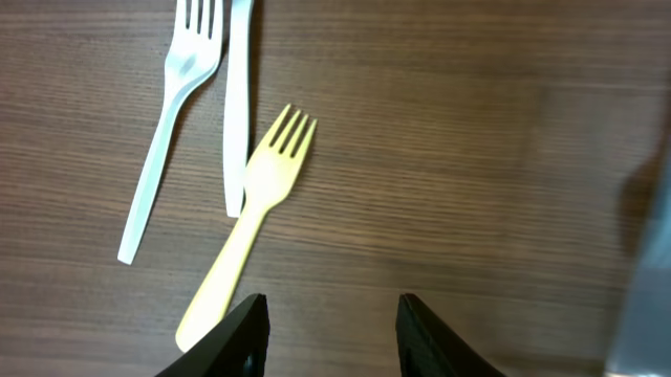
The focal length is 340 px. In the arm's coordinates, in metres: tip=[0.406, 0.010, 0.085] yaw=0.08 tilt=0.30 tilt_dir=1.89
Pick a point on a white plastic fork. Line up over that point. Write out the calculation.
White plastic fork: pixel (194, 53)
Where the gripper would land: (347, 222)
Error right in the picture: about -0.083 m
Error up in the picture: about 0.090 m
Picture right, in the arm's axes = (cos(yaw), sin(yaw)) = (cos(0.08), sin(0.08)) = (0.997, 0.080)
Picture up, in the arm's axes = (-sin(yaw), cos(yaw)) = (-0.080, 0.997)
Move = error right * picture right + error up * picture up = -0.083 * (0.997, 0.080) + 0.090 * (-0.080, 0.997) = (-0.090, 0.083) m
Goal = tip + move = (0.406, 0.010) + (-0.090, 0.083) = (0.316, 0.093) m
Distance to move = sqrt((-0.090)^2 + 0.083^2) = 0.122 m
Lined up already (within 0.02 m)? 0.122 >= 0.02, so no
